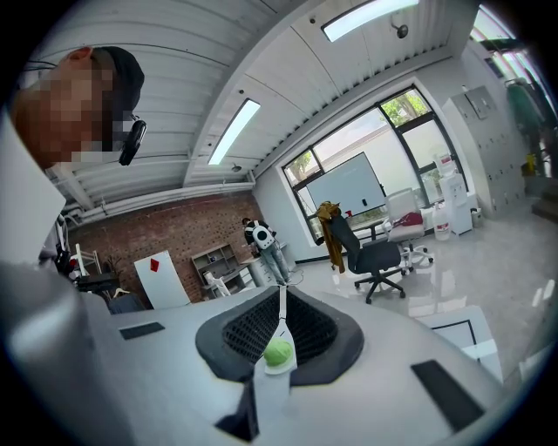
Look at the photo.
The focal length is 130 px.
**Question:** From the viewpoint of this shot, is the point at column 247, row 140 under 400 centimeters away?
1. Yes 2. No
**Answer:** 1.

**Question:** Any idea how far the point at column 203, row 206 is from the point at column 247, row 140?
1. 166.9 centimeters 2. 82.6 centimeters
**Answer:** 1.

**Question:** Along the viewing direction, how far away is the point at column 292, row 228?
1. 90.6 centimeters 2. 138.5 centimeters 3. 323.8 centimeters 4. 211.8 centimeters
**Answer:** 3.

